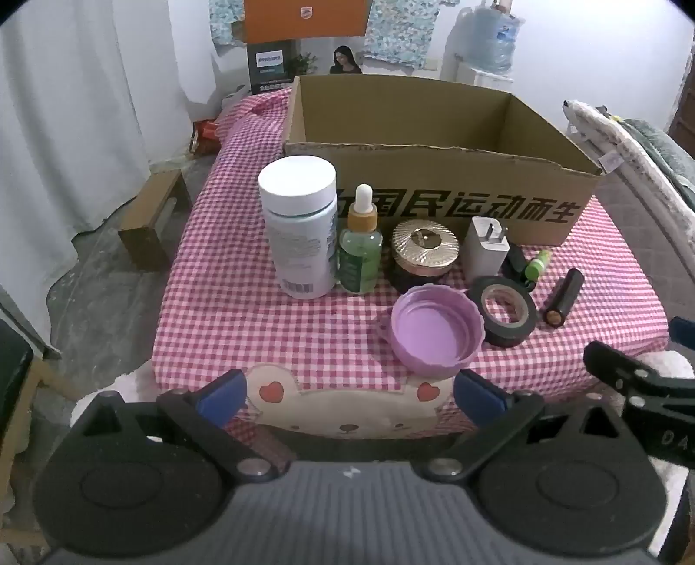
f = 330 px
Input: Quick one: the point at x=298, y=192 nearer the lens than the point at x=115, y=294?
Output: Yes.
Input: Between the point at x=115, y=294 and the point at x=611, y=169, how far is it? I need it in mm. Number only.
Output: 1482
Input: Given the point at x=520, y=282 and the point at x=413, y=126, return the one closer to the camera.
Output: point at x=520, y=282
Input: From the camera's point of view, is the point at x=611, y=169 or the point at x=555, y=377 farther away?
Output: point at x=611, y=169
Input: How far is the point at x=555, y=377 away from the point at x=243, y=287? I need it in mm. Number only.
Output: 303
